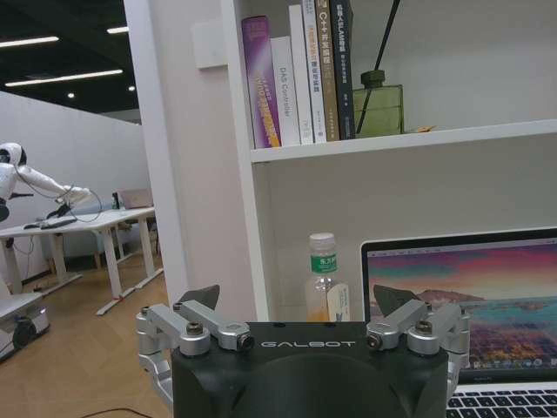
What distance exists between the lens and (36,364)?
2.12m

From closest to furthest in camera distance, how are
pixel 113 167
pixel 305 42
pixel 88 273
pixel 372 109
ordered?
pixel 305 42 → pixel 372 109 → pixel 88 273 → pixel 113 167

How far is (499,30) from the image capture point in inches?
26.35

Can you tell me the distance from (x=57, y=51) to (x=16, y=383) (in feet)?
19.41

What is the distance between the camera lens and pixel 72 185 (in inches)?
177.39

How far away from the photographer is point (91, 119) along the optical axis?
5067 mm

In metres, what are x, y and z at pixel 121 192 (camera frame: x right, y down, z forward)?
(-2.013, -0.278, 4.317)

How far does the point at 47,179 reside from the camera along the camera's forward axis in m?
2.54

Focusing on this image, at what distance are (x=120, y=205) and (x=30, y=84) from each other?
2765mm

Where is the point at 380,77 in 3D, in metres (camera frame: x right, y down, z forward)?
(0.173, -0.235, 0.583)

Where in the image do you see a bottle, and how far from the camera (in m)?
[324,277], 0.536 m

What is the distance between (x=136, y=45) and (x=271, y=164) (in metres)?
0.38

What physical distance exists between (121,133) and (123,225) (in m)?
1.96

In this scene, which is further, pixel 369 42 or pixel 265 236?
pixel 369 42

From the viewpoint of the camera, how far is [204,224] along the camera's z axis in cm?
77.4

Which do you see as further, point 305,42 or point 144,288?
point 144,288

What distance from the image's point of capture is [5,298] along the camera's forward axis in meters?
2.31

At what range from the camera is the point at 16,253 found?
3677 millimetres
